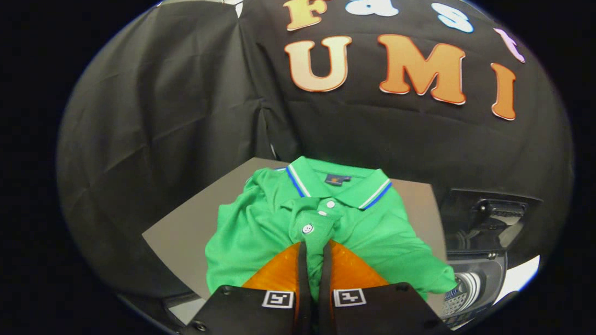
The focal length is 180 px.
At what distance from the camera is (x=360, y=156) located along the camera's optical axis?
83.0 centimetres

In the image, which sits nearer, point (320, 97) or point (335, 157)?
point (320, 97)

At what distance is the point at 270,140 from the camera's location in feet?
3.251

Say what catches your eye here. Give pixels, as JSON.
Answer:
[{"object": "table", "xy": [189, 231]}]

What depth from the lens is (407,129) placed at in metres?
0.644

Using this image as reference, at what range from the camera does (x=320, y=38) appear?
0.564 meters

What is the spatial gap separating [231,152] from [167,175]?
0.341 m

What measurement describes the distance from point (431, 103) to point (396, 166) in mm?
389

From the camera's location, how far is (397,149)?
71.4cm

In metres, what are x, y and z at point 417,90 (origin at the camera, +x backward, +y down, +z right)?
(-0.533, -0.371, 0.482)

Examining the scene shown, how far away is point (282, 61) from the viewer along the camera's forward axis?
700 mm

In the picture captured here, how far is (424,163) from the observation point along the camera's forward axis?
0.670 metres

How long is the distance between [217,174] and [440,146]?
1.034m

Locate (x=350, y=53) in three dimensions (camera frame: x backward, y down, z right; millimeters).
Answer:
(-568, -559, 205)

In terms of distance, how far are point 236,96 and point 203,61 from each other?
268 mm

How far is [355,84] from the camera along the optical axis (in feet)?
2.123

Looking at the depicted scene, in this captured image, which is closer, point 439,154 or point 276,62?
point 439,154

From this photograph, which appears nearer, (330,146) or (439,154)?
(439,154)
